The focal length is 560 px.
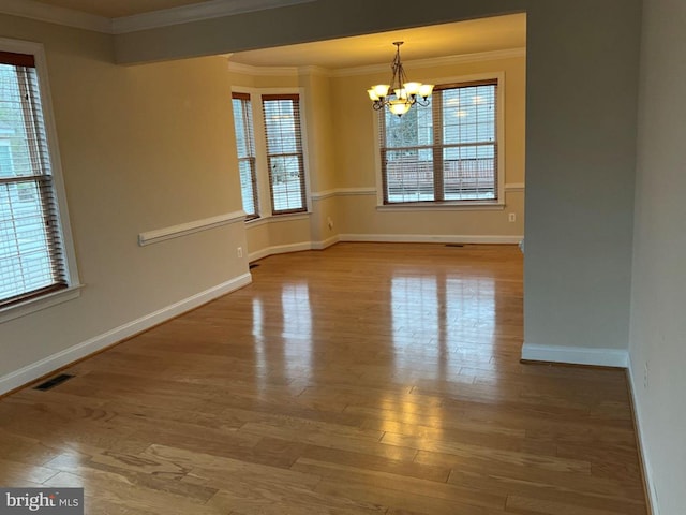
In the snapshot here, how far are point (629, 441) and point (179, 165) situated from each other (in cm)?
400

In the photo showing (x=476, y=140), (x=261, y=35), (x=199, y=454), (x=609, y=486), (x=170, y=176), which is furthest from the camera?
(x=476, y=140)

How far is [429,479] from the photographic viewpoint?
2.39m

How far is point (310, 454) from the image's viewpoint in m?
2.64

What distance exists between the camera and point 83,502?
92.7 inches

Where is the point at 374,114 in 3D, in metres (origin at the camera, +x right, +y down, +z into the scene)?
(0.44, -2.00, 7.78)

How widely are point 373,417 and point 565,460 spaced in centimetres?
96

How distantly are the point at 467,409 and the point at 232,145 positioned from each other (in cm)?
375

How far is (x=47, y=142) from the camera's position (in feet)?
12.2

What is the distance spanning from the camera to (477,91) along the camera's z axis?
720cm

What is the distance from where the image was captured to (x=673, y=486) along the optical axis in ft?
5.40

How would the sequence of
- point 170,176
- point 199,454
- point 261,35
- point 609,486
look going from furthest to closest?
point 170,176
point 261,35
point 199,454
point 609,486

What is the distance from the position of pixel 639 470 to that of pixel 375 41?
4.66 meters

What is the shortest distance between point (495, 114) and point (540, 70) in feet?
13.6

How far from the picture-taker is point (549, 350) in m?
3.52

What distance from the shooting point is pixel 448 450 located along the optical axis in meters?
2.61

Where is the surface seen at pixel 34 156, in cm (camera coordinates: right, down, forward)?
(-204, -67, 368)

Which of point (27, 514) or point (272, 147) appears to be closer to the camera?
point (27, 514)

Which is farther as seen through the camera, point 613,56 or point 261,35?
point 261,35

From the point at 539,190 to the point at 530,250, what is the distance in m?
0.37

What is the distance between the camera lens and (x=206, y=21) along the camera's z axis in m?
3.88

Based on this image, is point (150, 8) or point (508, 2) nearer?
point (508, 2)

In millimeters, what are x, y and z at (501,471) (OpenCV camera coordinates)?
(686, 928, 2412)
